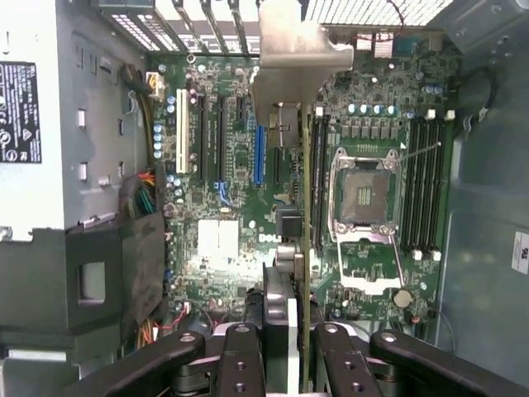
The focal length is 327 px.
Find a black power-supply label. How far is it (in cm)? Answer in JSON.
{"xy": [17, 107], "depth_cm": 20.8}
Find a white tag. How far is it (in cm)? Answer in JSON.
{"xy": [521, 251], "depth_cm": 24.7}
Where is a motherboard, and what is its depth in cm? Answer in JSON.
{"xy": [224, 165], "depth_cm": 35.1}
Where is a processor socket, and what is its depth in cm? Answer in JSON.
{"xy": [364, 194], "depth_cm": 35.2}
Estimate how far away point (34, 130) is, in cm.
21.0
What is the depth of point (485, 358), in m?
0.28
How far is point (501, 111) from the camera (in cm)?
27.3
